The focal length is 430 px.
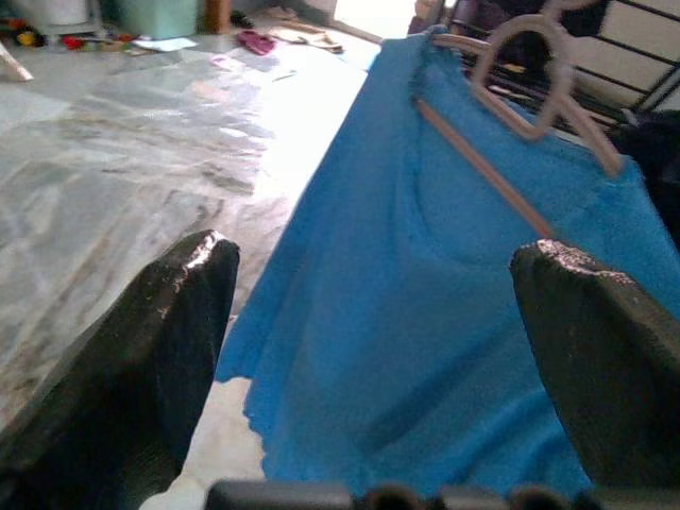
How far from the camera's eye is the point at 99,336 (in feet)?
0.207

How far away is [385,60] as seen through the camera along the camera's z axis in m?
0.416

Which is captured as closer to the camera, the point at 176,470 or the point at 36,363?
the point at 176,470

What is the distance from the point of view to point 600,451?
0.230 feet

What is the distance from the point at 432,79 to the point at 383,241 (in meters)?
0.152

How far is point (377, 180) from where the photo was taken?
0.424 meters

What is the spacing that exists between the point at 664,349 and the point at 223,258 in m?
0.078

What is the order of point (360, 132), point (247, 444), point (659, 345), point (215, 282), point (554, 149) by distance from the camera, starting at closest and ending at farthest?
point (659, 345)
point (215, 282)
point (554, 149)
point (360, 132)
point (247, 444)

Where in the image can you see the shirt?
[425, 319]

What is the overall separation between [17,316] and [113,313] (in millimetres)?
1043

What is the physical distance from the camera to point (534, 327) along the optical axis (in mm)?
91

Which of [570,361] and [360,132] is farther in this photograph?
[360,132]

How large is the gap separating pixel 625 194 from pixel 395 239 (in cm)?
18.7

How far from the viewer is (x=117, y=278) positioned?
1.006 meters

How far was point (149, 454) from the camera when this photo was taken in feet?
0.216

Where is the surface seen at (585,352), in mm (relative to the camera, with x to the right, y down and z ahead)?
(43, 18, 75)

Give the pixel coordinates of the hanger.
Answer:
(485, 171)

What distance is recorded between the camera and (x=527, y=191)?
1.021ft

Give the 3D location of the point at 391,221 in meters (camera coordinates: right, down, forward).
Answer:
(0.048, -0.027, 0.406)
